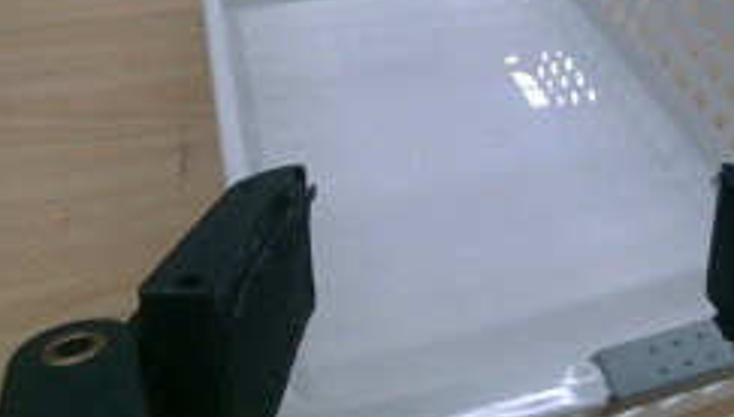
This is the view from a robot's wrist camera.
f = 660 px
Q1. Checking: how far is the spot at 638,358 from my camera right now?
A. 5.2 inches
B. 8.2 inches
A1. A.

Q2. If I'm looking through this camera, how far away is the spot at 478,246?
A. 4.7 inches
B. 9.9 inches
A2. B.

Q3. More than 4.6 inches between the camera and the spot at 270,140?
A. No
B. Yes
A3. B.

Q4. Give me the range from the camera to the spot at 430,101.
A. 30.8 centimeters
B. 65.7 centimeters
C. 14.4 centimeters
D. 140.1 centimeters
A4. A.

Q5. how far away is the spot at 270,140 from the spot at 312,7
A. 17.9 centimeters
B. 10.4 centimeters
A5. B.

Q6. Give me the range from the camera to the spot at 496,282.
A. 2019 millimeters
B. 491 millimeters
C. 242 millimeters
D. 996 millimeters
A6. C.

